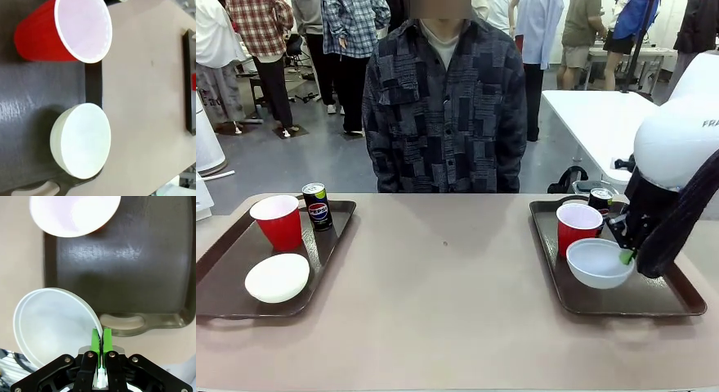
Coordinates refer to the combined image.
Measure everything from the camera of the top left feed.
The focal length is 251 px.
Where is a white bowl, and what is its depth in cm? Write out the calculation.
Pixel: (81, 141)
Opposite edges: (80, 104), (80, 178)
Apparent span = 178 − 104 = 74 px
True span ≈ 11.2 cm
Distance from the camera = focal length × true span / apparent span = 251 × 11.2 / 74 = 38.0 cm
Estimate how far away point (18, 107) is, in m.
0.359
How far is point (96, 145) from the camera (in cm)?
40.5
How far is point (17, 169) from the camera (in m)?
0.361
